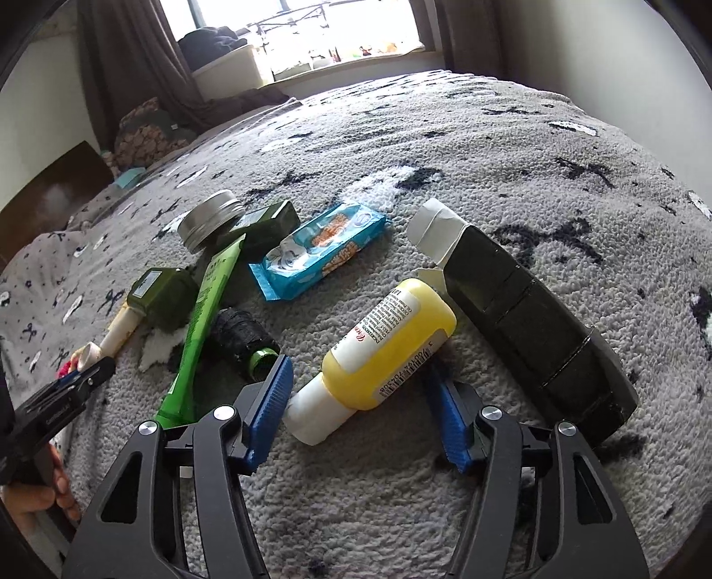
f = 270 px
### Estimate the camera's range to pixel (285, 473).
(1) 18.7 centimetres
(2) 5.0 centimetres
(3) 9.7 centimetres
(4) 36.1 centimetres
3

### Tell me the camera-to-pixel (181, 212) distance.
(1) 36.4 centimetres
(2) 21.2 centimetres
1

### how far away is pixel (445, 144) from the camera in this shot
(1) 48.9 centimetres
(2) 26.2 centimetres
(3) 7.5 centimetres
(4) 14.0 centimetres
2

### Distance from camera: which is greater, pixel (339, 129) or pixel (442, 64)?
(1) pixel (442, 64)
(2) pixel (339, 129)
1

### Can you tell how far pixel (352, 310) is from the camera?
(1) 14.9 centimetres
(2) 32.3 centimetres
1

